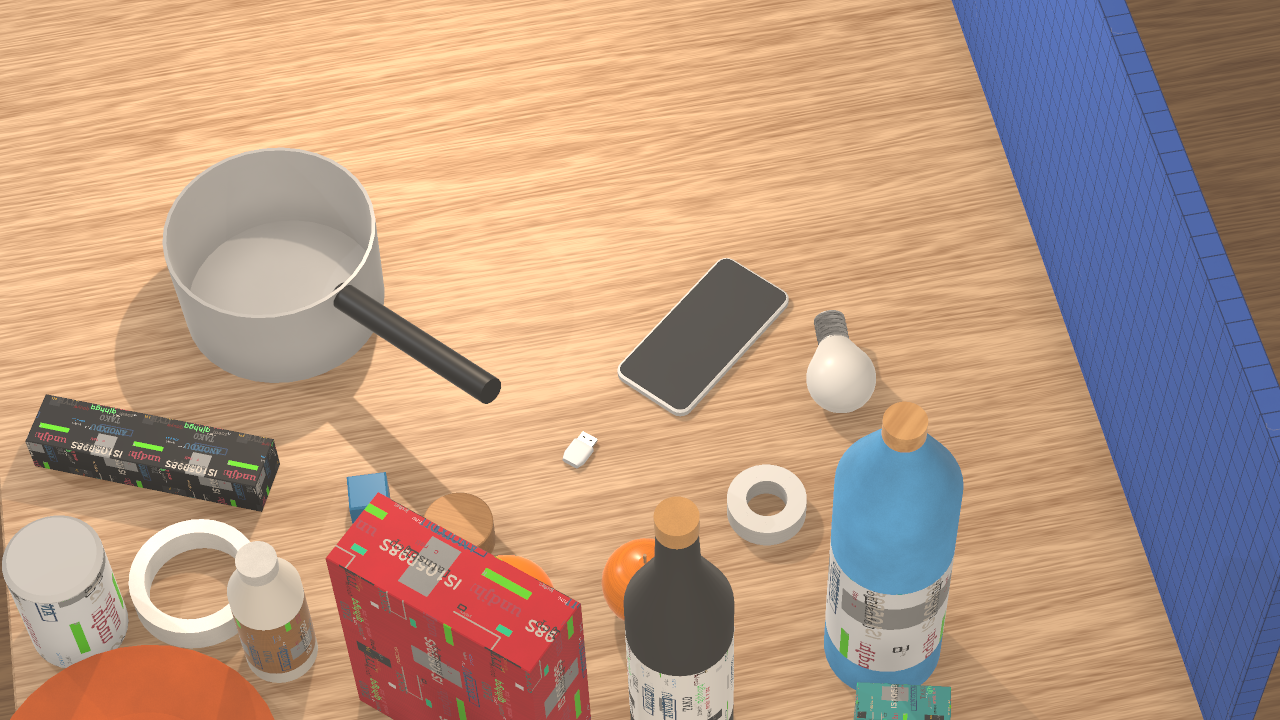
Input: the depth at the phone at (703, 336)?
Output: approximately 7.2 ft
Input: The bottle at (891, 552) — depth?
Output: approximately 6.0 ft
Input: Quick check: how far is point (35, 438) from the phone at (703, 336)?
Output: approximately 1.8 ft
Input: what's the real distance point (275, 179) to the bottle at (891, 552)
Output: approximately 2.2 ft
Input: Looking at this photo, what's the depth of point (35, 438)?
Output: approximately 6.9 ft
